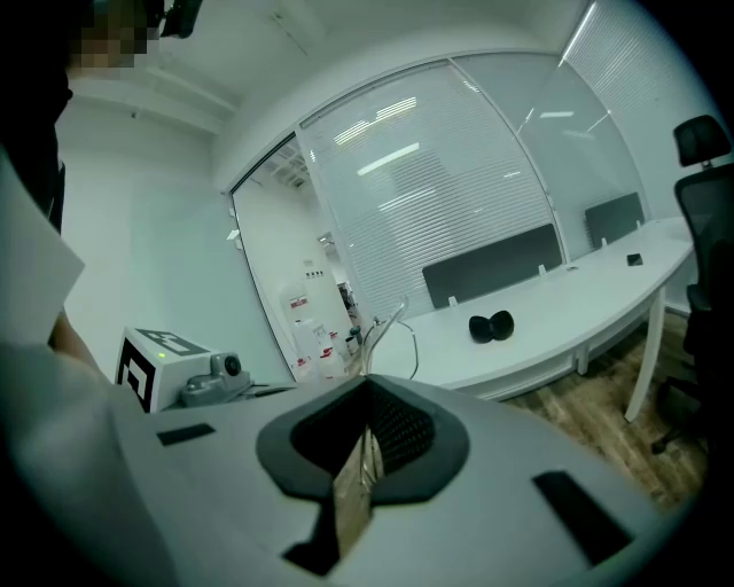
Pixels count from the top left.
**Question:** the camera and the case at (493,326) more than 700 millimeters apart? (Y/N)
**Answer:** N.

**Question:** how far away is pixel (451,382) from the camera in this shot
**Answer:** About 353 millimeters.

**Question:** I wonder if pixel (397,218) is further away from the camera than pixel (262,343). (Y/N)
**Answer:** N.

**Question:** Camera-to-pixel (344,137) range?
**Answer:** About 874 millimeters.

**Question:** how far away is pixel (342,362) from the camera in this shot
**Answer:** About 1755 millimeters.

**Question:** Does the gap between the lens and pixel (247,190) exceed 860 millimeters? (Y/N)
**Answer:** Y.

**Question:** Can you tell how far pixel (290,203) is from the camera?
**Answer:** About 2553 millimeters.

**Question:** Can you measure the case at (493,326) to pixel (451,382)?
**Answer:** About 244 millimeters.

